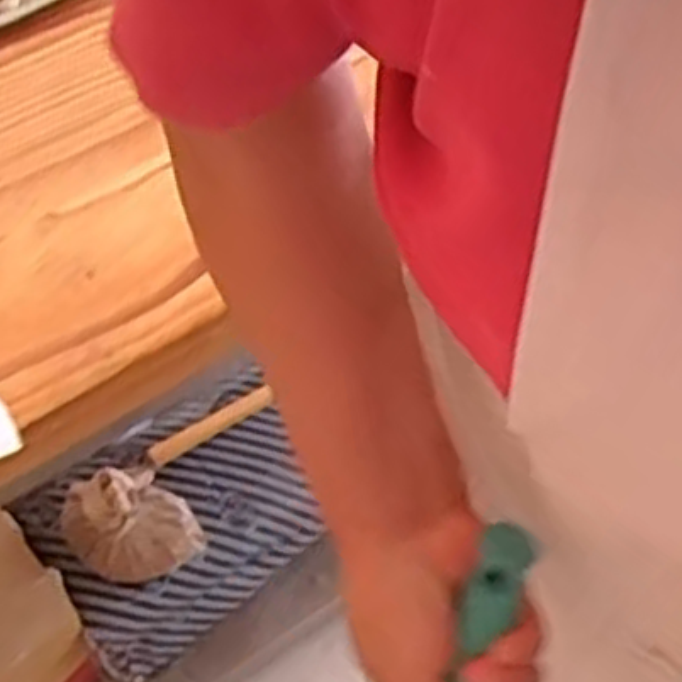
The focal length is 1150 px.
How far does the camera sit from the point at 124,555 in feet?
3.45

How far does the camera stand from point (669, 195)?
0.22m

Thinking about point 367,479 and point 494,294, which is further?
point 367,479

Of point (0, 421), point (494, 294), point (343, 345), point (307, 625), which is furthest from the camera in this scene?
point (307, 625)

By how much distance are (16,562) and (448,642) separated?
605mm

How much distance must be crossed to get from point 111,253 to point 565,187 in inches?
20.14

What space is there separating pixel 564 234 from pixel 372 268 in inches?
8.91

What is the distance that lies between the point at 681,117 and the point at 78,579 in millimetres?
944

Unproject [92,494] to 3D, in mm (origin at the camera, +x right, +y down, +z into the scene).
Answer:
(-226, 139, 1036)

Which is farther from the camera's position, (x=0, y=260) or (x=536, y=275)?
(x=0, y=260)

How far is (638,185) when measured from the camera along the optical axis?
0.22 meters

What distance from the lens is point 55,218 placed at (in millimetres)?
725

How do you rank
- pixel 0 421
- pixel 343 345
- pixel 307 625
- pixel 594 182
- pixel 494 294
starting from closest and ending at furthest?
pixel 594 182 < pixel 494 294 < pixel 343 345 < pixel 0 421 < pixel 307 625

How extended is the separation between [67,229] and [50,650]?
492 millimetres

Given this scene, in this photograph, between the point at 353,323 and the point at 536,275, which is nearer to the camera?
the point at 536,275

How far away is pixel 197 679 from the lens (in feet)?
3.87

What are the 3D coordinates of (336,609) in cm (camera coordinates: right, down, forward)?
(-0.5, 28.6, 122.7)

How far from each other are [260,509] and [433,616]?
68.4cm

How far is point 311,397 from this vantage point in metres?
0.45

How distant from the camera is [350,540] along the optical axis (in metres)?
0.45

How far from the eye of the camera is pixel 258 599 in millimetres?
1208

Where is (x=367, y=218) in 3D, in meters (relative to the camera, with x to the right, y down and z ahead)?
(0.010, -0.049, 0.457)

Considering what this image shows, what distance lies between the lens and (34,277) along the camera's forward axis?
706 millimetres
